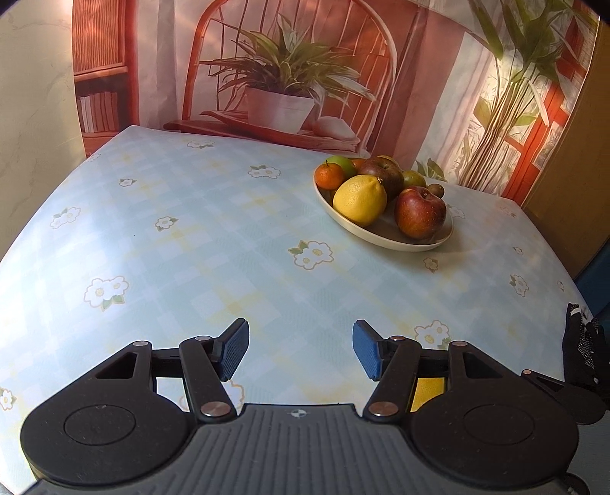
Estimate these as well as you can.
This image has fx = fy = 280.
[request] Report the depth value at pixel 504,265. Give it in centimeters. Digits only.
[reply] 34.0
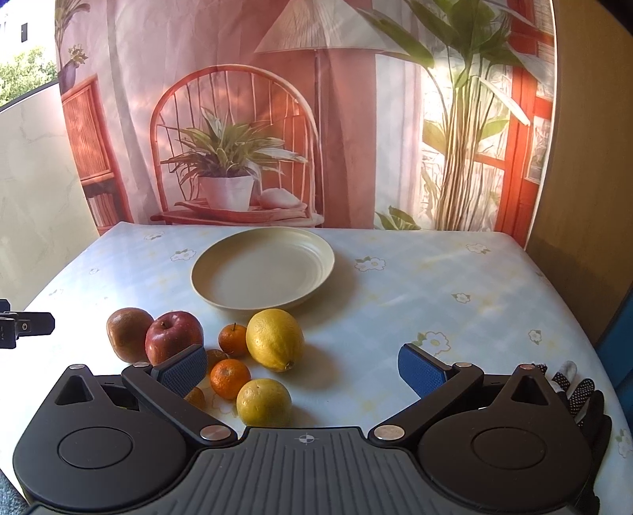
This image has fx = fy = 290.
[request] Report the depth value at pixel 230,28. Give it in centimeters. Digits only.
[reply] 40.7
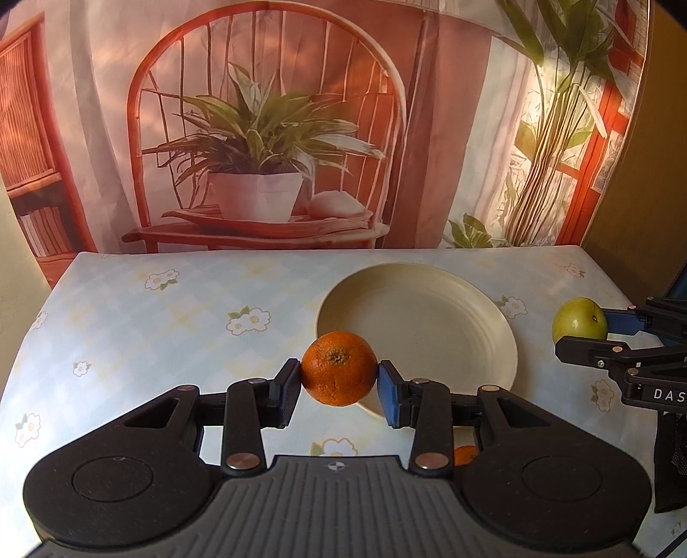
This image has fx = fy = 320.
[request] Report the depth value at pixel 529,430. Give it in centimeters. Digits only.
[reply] 6.4
